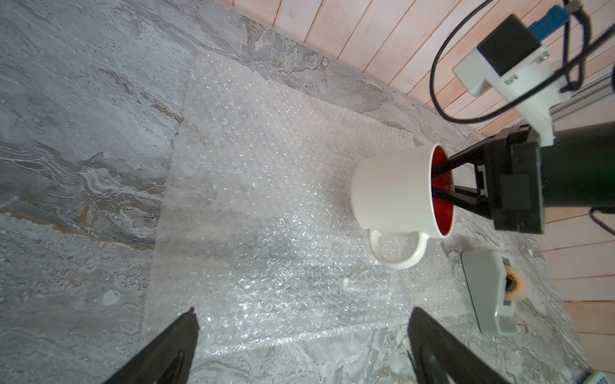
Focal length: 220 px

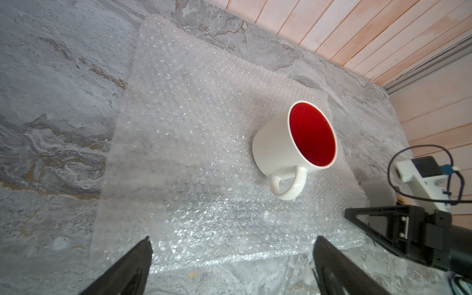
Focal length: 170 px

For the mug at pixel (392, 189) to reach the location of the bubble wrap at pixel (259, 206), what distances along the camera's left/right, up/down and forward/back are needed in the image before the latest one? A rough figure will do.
Left by 13 cm, down by 2 cm, forward by 3 cm
